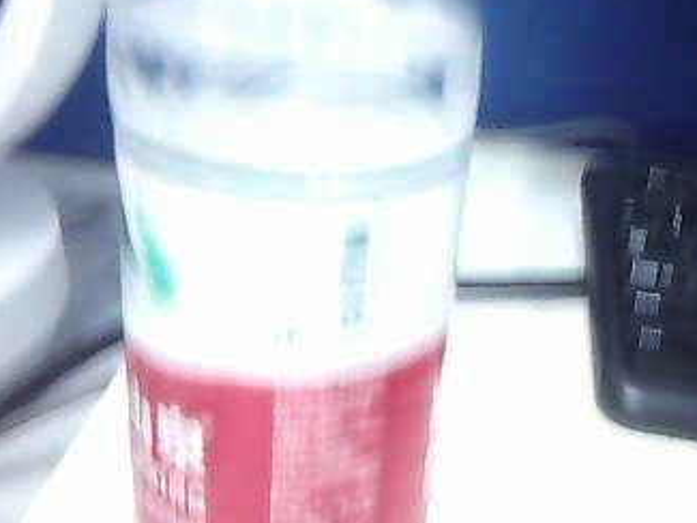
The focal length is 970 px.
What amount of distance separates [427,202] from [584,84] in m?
0.361

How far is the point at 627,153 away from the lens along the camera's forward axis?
51.2 centimetres

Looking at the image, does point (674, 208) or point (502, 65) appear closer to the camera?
point (674, 208)

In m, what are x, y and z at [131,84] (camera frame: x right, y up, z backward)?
(-0.034, 0.028, -0.160)

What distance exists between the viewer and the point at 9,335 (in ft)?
1.189

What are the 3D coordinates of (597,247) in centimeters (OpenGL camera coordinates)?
(9.2, 0.5, -35.2)

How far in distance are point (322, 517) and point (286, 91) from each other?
8.0cm

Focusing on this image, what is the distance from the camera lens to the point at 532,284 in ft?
1.195

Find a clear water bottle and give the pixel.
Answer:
[288, 193]

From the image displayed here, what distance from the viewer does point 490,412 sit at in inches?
12.03

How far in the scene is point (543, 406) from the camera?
1.013 feet

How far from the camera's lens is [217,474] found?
179mm

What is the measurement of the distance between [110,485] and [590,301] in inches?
6.57

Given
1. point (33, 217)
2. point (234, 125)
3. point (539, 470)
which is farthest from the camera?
point (33, 217)

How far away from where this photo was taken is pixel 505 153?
494mm

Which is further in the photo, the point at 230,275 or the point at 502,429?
the point at 502,429

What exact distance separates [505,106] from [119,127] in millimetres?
371

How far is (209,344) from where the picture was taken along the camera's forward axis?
0.551 ft
